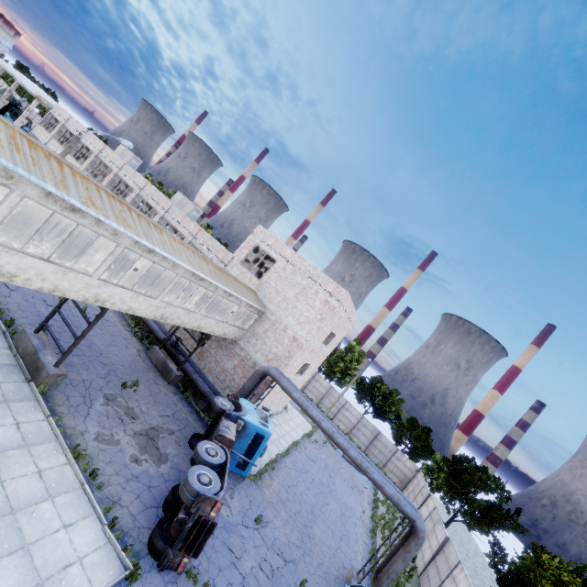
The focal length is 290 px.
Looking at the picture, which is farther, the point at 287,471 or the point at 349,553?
the point at 287,471

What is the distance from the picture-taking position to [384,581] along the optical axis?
14.3m

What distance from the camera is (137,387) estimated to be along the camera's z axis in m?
16.4

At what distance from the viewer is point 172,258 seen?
39.7ft

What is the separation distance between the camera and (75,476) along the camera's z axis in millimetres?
10078

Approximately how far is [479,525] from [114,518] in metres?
31.5

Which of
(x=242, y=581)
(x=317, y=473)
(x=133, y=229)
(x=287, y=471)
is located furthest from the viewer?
(x=317, y=473)

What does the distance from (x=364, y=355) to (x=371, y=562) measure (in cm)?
2944

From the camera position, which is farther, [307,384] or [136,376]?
[307,384]

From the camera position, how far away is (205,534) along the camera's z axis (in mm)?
9656

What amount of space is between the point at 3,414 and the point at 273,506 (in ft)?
44.1

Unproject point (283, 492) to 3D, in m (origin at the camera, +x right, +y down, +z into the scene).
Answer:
(-0.60, 12.45, 18.41)

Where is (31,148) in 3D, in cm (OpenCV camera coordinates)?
(-703, -390, 788)

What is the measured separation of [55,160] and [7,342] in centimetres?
911

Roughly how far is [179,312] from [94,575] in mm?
9602

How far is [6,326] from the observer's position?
13.4 m

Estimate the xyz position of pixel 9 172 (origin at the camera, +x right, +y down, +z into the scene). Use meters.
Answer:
(-6.75, -2.87, 6.98)

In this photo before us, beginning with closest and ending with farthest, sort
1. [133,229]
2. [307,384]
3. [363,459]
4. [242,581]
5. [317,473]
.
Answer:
[133,229] → [242,581] → [363,459] → [317,473] → [307,384]

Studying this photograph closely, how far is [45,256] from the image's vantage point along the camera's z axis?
10906mm

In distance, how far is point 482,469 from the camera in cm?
3108

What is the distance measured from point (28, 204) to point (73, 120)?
15.0 meters

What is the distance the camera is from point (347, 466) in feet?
102

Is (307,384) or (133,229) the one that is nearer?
(133,229)
